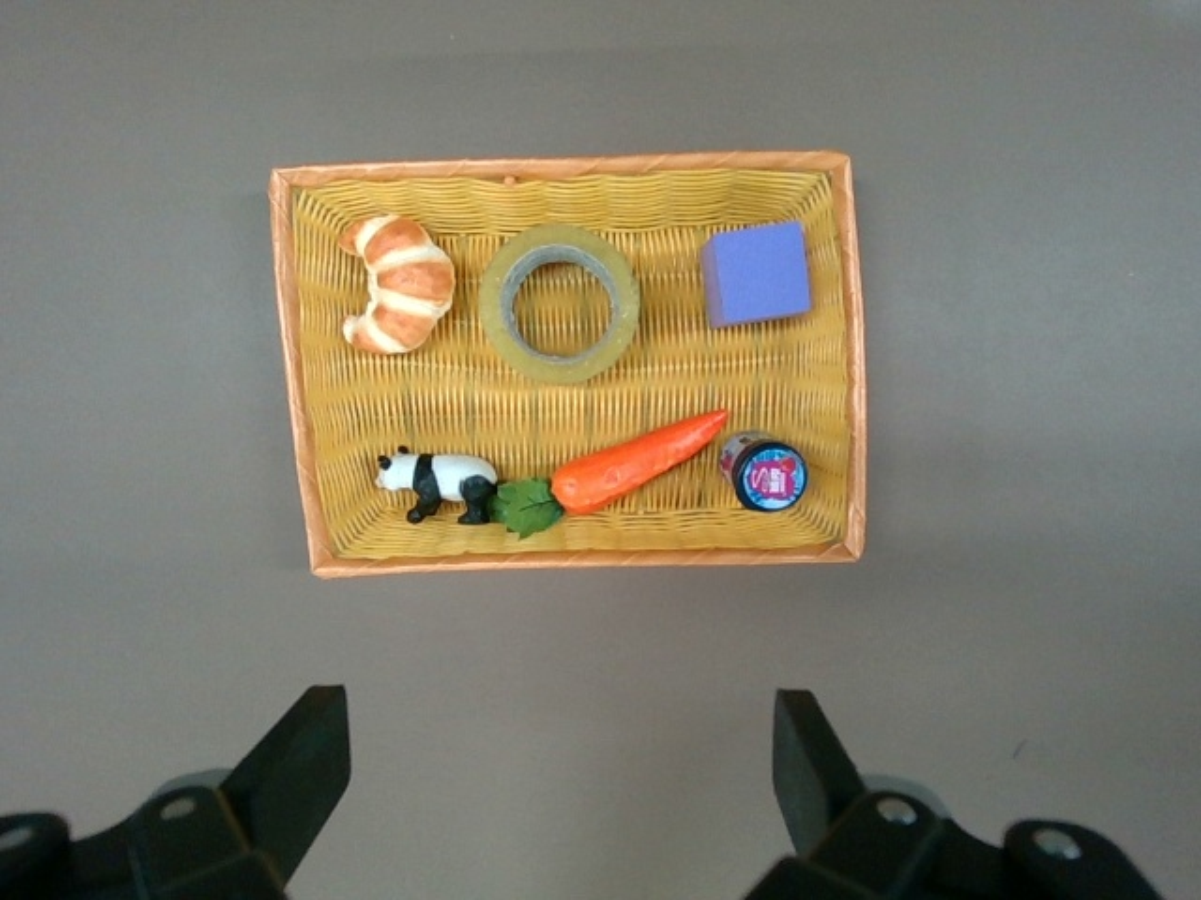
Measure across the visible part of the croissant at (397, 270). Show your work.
True size ≈ 9.4 cm
Edge pixels: (396, 216), (399, 351)
Size in pixels = √((399 - 396)² + (351 - 216)²) = 135 px
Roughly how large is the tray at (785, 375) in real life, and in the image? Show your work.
True size ≈ 39.4 cm
Edge pixels: (285, 371), (861, 354)
Size in pixels = √((861 - 285)² + (371 - 354)²) = 576 px
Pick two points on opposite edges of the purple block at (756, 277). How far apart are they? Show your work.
True size ≈ 6.2 cm
Edge pixels: (749, 227), (762, 320)
Size in pixels = √((762 - 749)² + (320 - 227)²) = 94 px
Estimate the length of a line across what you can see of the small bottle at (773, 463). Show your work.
True size ≈ 4.8 cm
Edge pixels: (734, 488), (797, 450)
Size in pixels = √((797 - 734)² + (488 - 450)²) = 74 px
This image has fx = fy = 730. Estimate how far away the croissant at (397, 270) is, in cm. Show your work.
Depth = focal length × true size / size in pixels = 730 × 9.4 / 135 = 50.8 cm
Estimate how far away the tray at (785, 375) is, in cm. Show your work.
Depth = focal length × true size / size in pixels = 730 × 39.4 / 576 = 49.9 cm
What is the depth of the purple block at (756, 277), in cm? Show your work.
Depth = focal length × true size / size in pixels = 730 × 6.2 / 94 = 48.1 cm
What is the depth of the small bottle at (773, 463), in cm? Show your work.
Depth = focal length × true size / size in pixels = 730 × 4.8 / 74 = 47.4 cm
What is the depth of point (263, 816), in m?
0.115
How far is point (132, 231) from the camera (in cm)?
54.9
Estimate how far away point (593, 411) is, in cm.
56.2
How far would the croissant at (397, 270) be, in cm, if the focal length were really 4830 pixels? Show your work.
Depth = focal length × true size / size in pixels = 4830 × 9.4 / 135 = 336.3 cm
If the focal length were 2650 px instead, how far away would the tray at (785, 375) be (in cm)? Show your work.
Depth = focal length × true size / size in pixels = 2650 × 39.4 / 576 = 181.3 cm
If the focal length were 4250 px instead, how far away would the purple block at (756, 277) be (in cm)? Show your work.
Depth = focal length × true size / size in pixels = 4250 × 6.2 / 94 = 280.3 cm
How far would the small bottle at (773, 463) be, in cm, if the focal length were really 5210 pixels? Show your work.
Depth = focal length × true size / size in pixels = 5210 × 4.8 / 74 = 337.9 cm
